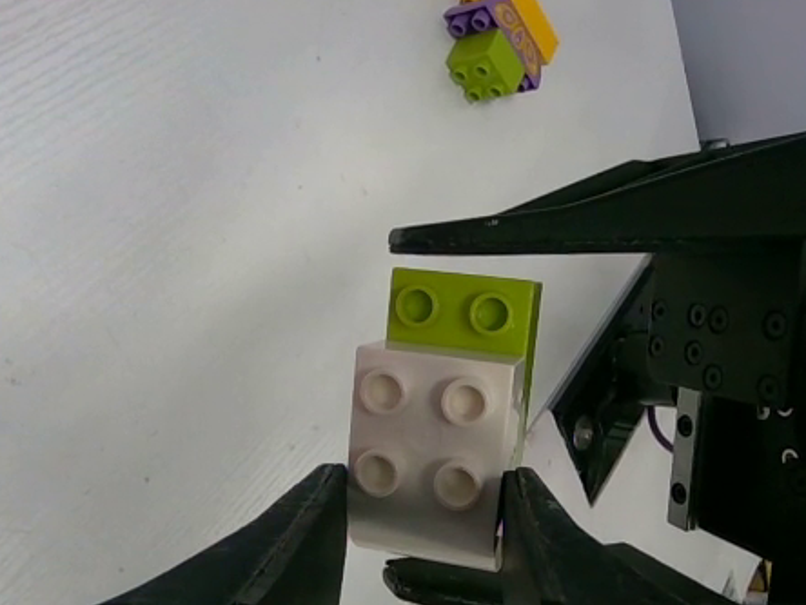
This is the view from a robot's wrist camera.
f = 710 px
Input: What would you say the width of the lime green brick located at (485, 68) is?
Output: 4.0 centimeters.
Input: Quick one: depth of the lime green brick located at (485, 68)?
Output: 39.6 centimeters.
